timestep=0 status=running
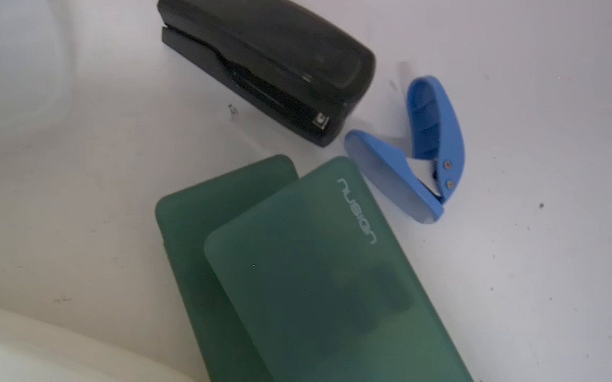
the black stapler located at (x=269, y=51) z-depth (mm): 167
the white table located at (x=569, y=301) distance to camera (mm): 232
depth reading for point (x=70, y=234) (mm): 151
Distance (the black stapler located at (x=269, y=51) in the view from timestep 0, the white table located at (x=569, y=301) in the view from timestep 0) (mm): 217
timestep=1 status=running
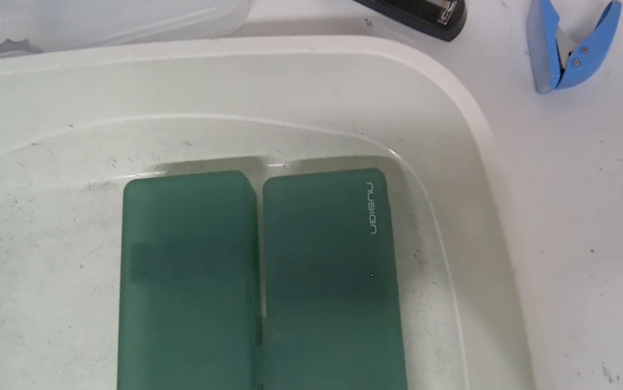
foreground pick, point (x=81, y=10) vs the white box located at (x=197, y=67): white box located at (x=197, y=67)
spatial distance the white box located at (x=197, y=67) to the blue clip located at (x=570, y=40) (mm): 220
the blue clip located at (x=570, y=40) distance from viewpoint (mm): 260
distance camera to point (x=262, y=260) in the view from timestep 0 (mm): 137
